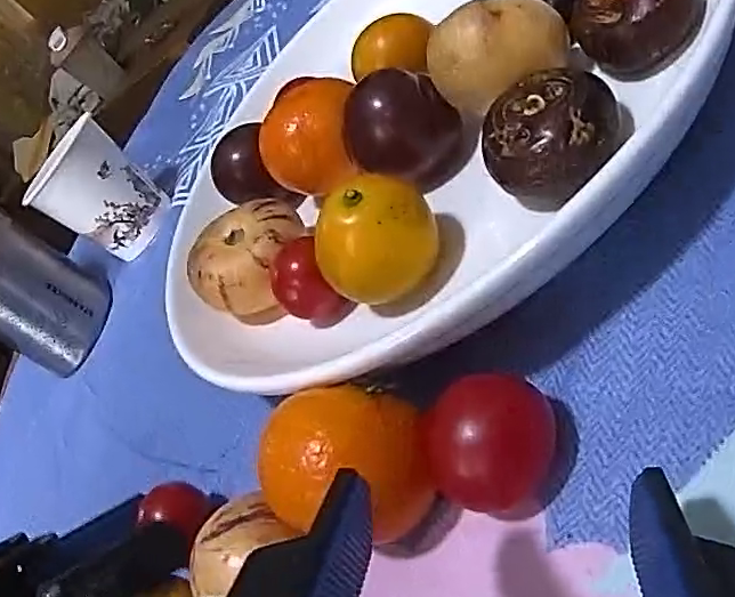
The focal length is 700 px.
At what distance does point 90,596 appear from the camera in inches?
7.57

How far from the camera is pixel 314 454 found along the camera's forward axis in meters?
0.159

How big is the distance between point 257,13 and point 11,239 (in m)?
0.289

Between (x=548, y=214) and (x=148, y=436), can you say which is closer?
(x=548, y=214)

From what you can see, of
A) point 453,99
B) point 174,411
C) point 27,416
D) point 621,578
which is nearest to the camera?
point 621,578

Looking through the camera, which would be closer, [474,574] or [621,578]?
[621,578]

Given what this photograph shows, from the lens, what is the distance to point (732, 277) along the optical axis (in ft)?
0.490

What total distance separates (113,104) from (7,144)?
80.0 centimetres

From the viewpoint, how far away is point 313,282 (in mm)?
222

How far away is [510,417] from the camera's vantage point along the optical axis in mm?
148

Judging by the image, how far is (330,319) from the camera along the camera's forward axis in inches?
9.21

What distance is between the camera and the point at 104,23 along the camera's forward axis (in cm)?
161.7

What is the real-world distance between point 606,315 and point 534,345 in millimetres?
22

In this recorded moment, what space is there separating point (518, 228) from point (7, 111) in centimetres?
199.3

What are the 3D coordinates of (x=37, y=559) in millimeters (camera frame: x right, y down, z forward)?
(-129, 95, 232)

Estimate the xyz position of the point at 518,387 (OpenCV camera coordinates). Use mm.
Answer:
(33, 20, 153)

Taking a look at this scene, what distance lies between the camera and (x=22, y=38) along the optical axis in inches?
62.97

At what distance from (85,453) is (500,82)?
0.948 ft

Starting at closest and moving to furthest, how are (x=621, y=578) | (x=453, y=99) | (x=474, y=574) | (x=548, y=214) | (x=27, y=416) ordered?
(x=621, y=578) → (x=474, y=574) → (x=548, y=214) → (x=453, y=99) → (x=27, y=416)

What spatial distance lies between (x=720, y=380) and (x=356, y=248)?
0.335 feet

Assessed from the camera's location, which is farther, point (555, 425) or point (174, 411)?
point (174, 411)

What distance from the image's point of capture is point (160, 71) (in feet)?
3.829

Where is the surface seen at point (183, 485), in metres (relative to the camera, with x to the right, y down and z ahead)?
(-0.066, 0.064, 0.234)
